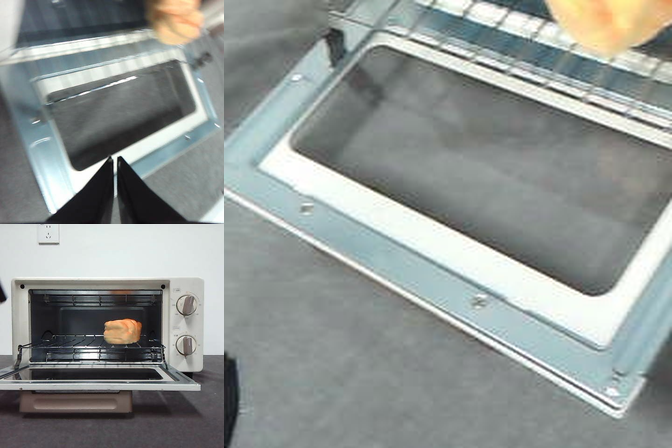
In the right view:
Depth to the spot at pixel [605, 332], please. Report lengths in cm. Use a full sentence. From where the picture was taken, the spot at pixel [605, 332] is about 36.6 cm away.
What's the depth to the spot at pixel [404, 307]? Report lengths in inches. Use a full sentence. Measured from the camera, the spot at pixel [404, 307] is 18.0 in away.
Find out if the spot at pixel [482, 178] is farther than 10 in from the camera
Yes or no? yes
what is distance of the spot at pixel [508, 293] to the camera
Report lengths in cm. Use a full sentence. Along the camera's viewing axis, the spot at pixel [508, 293] is 39.2 cm out.
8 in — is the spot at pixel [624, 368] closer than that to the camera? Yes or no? no
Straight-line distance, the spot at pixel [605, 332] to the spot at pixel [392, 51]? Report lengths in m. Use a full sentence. From the spot at pixel [605, 332] to the spot at pixel [392, 51] it is 0.280 m.
